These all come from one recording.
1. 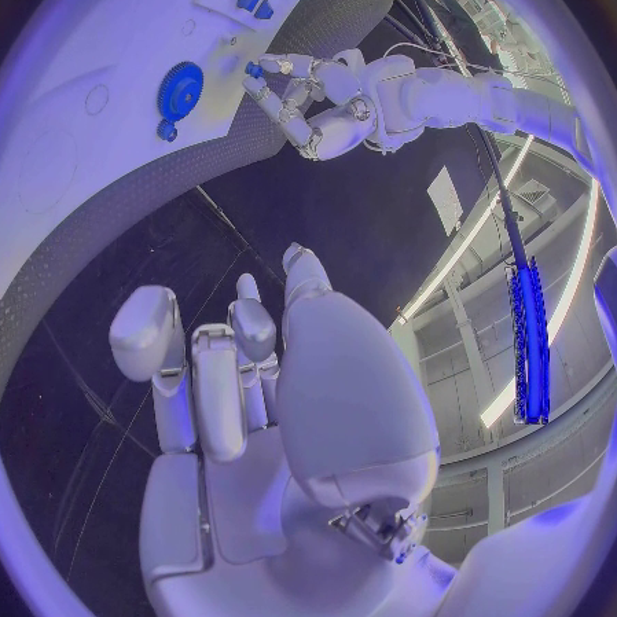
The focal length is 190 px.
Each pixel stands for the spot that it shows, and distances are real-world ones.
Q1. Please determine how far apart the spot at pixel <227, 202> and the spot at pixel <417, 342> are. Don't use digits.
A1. one hundred twenty-two inches

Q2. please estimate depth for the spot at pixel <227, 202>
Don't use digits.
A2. thirty-three inches

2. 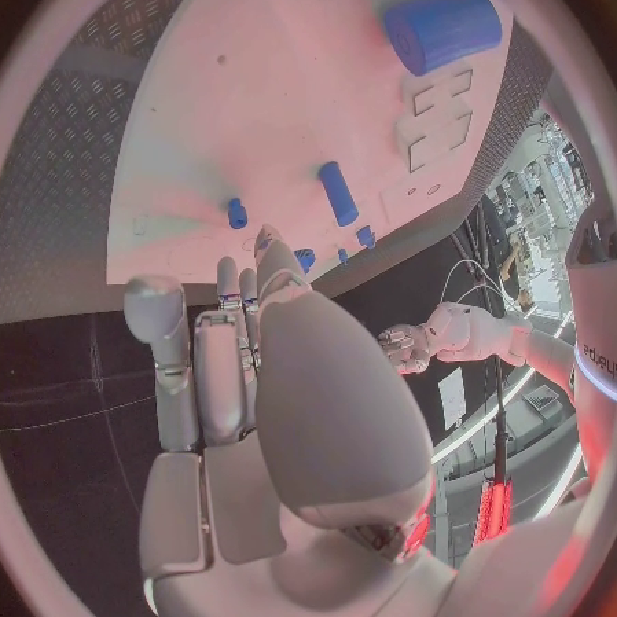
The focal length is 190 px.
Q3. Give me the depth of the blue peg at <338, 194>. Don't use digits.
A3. five inches

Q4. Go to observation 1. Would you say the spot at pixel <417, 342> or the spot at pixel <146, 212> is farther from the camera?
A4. the spot at pixel <417, 342>

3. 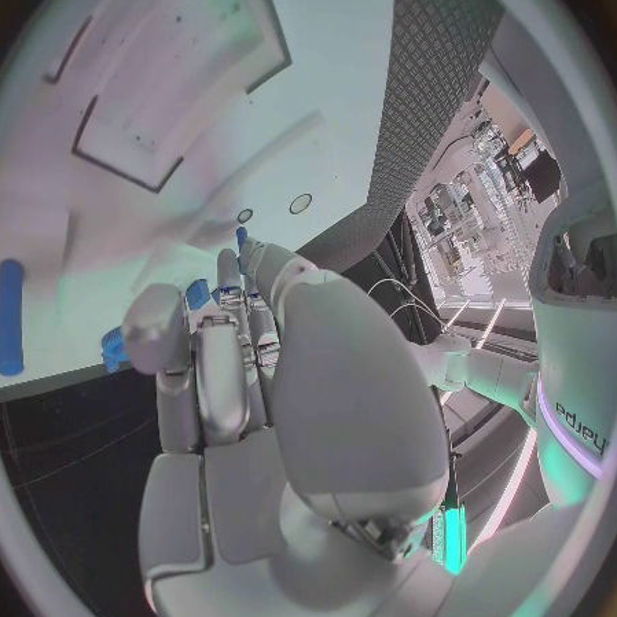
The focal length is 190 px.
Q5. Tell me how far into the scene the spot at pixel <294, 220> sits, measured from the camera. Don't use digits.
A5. seven inches

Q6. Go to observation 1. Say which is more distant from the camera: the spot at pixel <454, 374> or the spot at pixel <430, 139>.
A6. the spot at pixel <454, 374>

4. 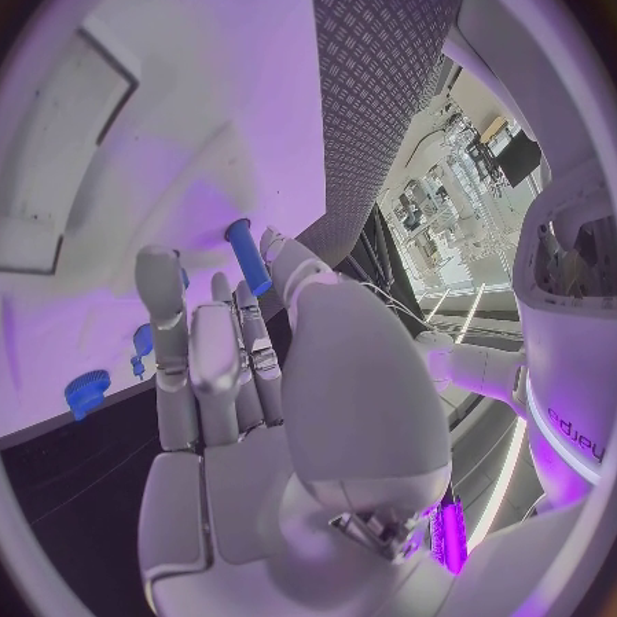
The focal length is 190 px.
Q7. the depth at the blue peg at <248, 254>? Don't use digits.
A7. five inches

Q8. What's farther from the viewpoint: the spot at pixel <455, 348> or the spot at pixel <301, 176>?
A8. the spot at pixel <455, 348>

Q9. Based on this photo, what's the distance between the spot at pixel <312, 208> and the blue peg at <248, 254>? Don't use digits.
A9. four inches

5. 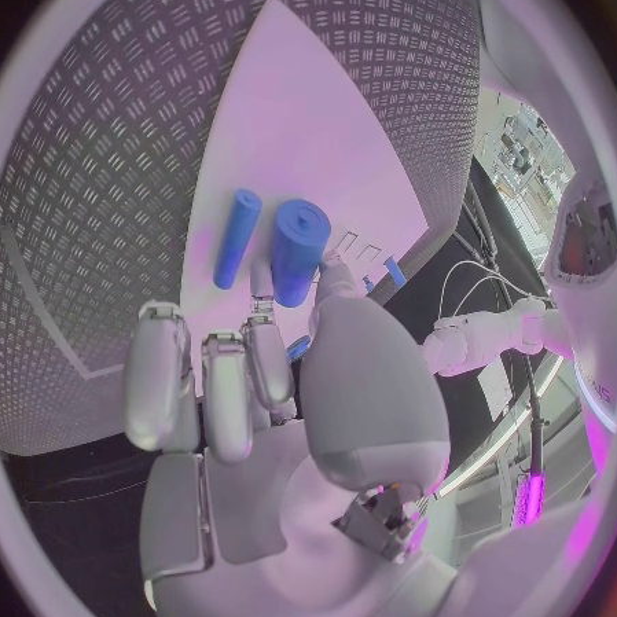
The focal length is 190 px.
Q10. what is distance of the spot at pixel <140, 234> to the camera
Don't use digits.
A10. three inches

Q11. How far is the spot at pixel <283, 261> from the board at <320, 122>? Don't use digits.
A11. three inches

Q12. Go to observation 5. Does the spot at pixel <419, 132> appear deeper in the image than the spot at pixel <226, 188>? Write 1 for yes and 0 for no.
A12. 1

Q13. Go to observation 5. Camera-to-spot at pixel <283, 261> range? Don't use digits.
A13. four inches

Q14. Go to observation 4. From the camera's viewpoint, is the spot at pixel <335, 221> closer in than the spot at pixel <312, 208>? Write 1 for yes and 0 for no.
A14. 0

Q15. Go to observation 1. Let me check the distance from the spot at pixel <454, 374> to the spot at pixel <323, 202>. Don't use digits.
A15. one hundred five inches

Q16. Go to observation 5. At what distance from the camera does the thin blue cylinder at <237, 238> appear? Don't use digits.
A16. three inches

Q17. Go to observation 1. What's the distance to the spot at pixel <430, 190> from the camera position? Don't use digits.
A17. thirty-four inches

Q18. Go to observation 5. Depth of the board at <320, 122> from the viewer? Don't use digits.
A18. three inches

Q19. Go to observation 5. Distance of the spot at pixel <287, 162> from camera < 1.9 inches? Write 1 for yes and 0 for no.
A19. 0

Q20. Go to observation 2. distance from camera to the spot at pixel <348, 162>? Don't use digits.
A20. five inches

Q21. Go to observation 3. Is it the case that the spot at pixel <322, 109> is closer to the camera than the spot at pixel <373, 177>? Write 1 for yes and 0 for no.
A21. 1

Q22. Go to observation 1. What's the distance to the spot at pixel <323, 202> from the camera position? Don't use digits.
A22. thirty-five inches

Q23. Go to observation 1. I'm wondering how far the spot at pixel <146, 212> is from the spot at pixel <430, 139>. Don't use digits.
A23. forty-nine inches

